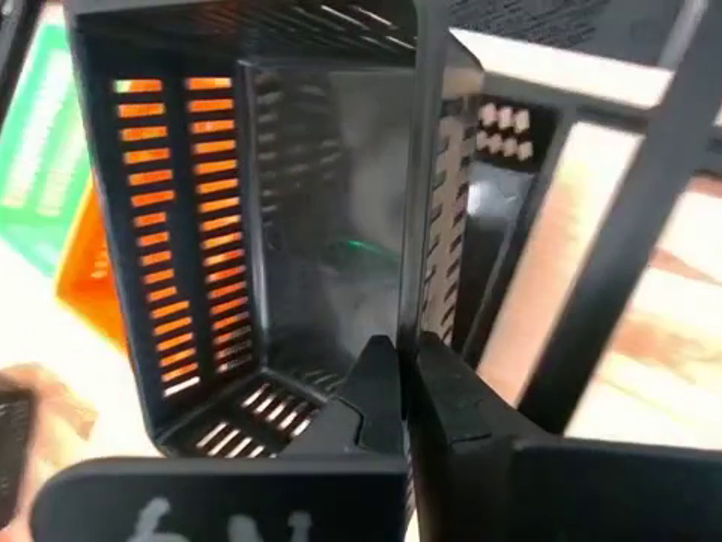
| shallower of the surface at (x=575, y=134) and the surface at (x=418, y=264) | The surface at (x=418, y=264) |
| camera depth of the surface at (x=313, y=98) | 163 millimetres |
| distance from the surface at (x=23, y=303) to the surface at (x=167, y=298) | 416 millimetres |
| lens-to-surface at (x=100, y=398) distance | 412 millimetres |
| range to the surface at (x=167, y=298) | 162 millimetres |
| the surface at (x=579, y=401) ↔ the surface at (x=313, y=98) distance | 206 millimetres |
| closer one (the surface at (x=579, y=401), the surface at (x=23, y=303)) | The surface at (x=579, y=401) |
